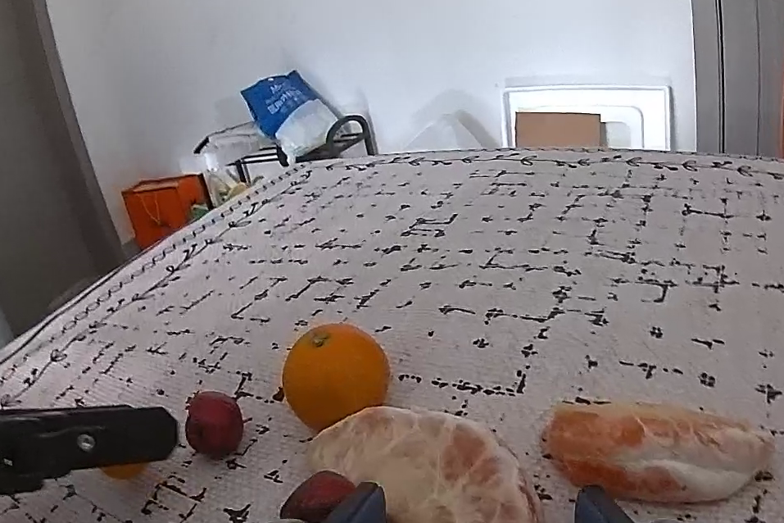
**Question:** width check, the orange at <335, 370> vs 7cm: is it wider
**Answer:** No.

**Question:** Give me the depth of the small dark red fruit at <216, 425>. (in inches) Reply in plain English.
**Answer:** In camera coordinates, the small dark red fruit at <216, 425> has a depth of 7.8in.

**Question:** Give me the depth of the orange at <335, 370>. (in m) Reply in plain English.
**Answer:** The orange at <335, 370> sits 0.197m from the camera.

